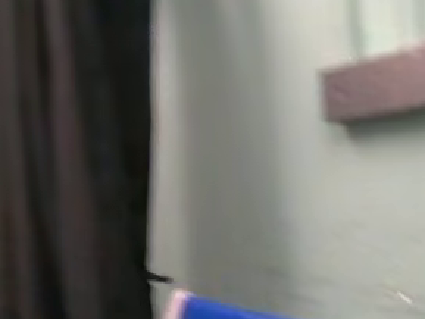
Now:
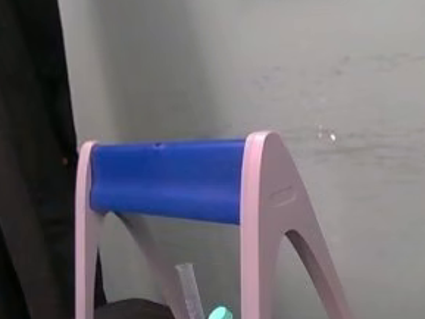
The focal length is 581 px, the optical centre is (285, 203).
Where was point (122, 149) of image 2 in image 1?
[214, 308]
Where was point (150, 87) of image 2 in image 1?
[230, 218]
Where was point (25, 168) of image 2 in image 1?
[107, 289]
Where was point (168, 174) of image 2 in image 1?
out of view
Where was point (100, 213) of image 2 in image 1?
out of view
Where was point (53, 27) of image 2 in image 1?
[150, 153]
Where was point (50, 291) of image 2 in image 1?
out of view
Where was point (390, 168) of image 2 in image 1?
out of view
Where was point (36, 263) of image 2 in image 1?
out of view
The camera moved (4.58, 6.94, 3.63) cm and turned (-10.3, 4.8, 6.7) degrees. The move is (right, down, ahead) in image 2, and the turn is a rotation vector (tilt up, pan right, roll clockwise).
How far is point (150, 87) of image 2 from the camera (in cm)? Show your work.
Match in image 1: (230, 218)
Lens distortion: small
Corrected for the turn = (230, 218) rotated by (10.3, -4.8, -6.7) degrees = (175, 122)
Shift in y = 122 − 87 = 35 px
Pixels from centre = 122 − 203 = -81 px
Depth = (focal length × move down − pixels from centre × move ahead) / shift = (581 × 6.94 − (-81) × 3.63) / 35 = (4032.14 − (-294.03)) / 35 = 4326.17 / 35 = 123.6 cm
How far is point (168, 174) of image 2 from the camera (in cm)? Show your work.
Match in image 1: out of view, so can't triangulate
Depth by eye ≈ 53.2 cm
